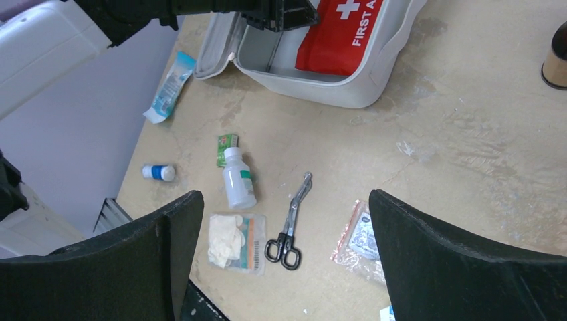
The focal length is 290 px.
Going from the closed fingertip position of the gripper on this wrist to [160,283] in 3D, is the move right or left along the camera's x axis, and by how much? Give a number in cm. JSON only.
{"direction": "left", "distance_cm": 4.3}

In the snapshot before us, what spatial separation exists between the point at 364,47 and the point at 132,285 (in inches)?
15.27

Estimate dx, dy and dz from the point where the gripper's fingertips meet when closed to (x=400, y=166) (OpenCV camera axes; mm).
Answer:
(143, -14, 218)

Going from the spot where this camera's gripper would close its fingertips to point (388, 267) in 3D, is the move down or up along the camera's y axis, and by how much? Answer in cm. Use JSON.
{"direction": "down", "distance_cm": 2.8}

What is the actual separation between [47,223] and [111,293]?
38.9cm

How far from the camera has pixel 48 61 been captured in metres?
0.26

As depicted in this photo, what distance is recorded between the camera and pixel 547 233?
28.0 centimetres

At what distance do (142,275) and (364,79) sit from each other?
1.043 ft

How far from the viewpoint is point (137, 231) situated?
0.09 meters

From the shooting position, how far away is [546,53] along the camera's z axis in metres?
0.30

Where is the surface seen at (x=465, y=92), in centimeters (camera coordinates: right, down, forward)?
(20.8, -8.6, 34.0)

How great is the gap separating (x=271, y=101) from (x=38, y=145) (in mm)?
507

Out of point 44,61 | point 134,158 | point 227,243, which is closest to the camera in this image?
point 44,61

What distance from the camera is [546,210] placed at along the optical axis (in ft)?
0.93

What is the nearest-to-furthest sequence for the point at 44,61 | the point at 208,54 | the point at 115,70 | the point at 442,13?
1. the point at 44,61
2. the point at 442,13
3. the point at 208,54
4. the point at 115,70

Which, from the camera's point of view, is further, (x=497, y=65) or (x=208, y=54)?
(x=208, y=54)

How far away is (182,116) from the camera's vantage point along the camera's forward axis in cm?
63.9

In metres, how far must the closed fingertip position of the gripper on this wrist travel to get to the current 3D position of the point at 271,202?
0.32

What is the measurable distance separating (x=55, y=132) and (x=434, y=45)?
73.3 centimetres

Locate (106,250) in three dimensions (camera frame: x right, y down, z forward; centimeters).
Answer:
(-4.6, 2.2, 7.3)

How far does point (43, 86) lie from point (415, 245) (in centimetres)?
34.3

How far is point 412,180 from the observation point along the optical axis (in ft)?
1.17

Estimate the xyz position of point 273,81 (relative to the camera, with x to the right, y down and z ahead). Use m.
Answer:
(-0.022, -0.120, 0.415)

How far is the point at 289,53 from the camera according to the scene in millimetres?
487

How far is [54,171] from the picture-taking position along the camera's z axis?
2.102 ft

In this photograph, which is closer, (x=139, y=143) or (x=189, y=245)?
(x=189, y=245)

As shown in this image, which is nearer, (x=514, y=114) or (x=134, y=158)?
(x=514, y=114)
